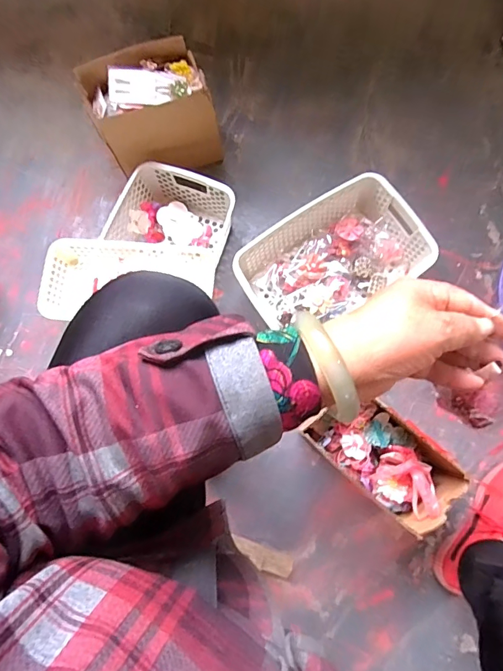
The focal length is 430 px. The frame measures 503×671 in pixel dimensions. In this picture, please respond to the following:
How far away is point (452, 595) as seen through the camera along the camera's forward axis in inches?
26.07

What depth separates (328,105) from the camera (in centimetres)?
85.9

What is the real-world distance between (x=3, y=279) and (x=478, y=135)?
38.80 inches

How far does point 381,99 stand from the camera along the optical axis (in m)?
0.858

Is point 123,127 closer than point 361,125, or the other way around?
point 123,127

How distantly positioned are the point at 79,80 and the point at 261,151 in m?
0.338

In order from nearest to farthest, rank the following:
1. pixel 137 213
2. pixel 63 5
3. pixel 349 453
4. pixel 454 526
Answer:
pixel 349 453
pixel 454 526
pixel 137 213
pixel 63 5

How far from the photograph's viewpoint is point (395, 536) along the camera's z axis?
27.70 inches

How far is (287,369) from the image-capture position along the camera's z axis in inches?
9.61

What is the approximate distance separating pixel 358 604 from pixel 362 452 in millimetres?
269

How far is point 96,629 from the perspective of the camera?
192 millimetres

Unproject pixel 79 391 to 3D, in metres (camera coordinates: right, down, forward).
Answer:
(-0.100, 0.032, 0.250)

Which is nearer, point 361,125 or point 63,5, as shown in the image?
point 361,125

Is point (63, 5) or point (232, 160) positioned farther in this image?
point (63, 5)

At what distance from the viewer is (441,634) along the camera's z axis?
2.207 feet

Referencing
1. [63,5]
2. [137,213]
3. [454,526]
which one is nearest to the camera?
[454,526]

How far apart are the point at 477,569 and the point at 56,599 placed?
1.834ft

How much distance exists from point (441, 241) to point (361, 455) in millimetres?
443

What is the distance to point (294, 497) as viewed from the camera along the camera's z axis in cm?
72.3

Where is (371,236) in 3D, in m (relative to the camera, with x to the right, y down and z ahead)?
(0.214, -0.176, 0.765)

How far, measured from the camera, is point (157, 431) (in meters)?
0.241

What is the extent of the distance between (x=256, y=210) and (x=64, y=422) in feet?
2.202

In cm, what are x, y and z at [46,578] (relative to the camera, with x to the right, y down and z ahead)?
(-10.0, 11.8, 20.8)
